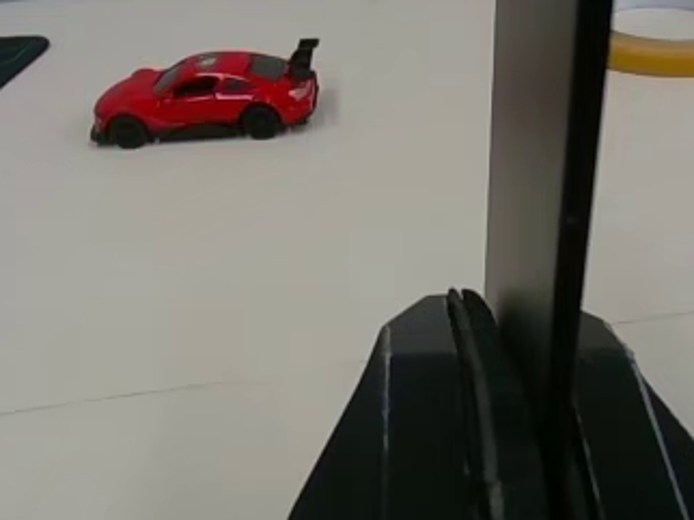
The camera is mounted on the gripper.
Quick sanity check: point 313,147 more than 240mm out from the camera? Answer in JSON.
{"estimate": true}

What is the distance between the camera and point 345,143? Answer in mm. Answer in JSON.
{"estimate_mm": 366}

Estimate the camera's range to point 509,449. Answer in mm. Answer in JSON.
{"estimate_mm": 64}

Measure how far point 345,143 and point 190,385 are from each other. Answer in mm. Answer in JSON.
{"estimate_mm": 156}

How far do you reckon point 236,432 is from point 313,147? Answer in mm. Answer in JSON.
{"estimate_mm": 169}

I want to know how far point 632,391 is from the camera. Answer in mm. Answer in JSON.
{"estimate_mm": 68}

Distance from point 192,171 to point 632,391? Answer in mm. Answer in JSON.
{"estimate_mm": 308}

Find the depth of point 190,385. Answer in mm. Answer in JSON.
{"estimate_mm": 244}

